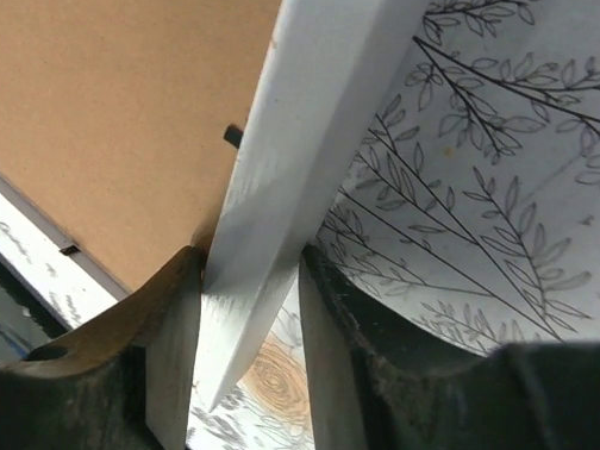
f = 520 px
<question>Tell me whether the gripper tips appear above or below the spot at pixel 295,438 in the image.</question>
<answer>The gripper tips appear above the spot at pixel 295,438 in the image.</answer>
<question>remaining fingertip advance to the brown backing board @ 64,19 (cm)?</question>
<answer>It's 7.4 cm.</answer>
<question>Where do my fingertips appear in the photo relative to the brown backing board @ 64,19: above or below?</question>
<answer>The fingertips appear below the brown backing board @ 64,19 in the photo.</answer>
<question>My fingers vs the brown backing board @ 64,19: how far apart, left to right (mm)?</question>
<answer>63 mm left, roughly.</answer>
